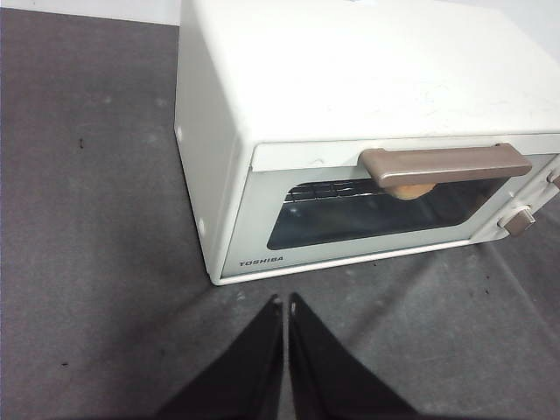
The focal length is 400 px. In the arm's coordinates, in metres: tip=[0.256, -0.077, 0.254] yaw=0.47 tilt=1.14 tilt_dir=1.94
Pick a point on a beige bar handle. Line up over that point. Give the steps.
Beige bar handle: pixel (399, 168)
Going straight down, the gripper lands: below the image
Gap right in the image ~ 0.081 m
Gap up in the image ~ 0.124 m
Image right, in the arm's axes = (cos(yaw), sin(yaw)) = (cos(0.47), sin(0.47)) = (0.892, 0.453)
Image up, in the arm's axes = (-sin(yaw), cos(yaw)) = (-0.453, 0.892)
Move = gap right * image right + gap up * image up = 0.081 * (0.892, 0.453) + 0.124 * (-0.453, 0.892) = (0.016, 0.147) m
Target = tip + move = (0.256, -0.077) + (0.016, 0.147) = (0.272, 0.070) m
Length of the move = sqrt(0.016**2 + 0.147**2) = 0.148 m
Lined up before moving (within 0.02 m)? 0.148 >= 0.02, so no
